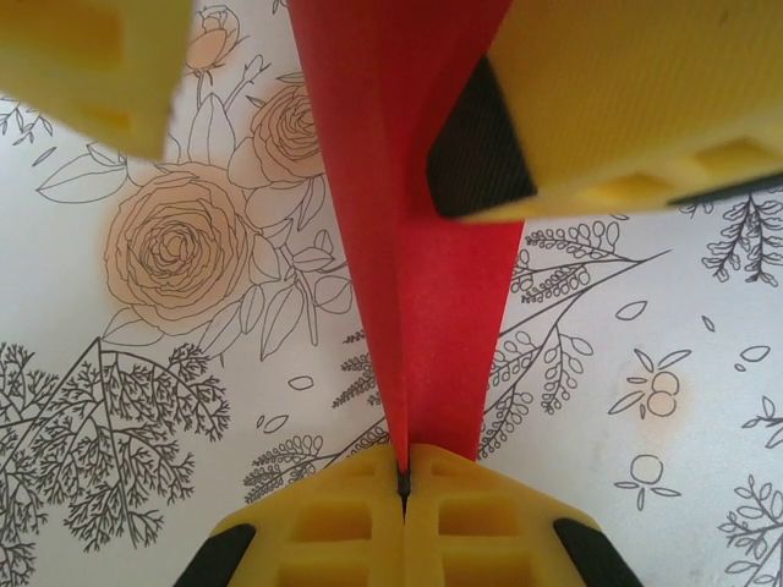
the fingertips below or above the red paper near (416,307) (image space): below
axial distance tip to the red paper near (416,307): 0.014 m
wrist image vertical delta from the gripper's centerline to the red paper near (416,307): 0.028 m up
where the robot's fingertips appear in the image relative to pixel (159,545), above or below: above
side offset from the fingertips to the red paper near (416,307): 0.002 m to the right
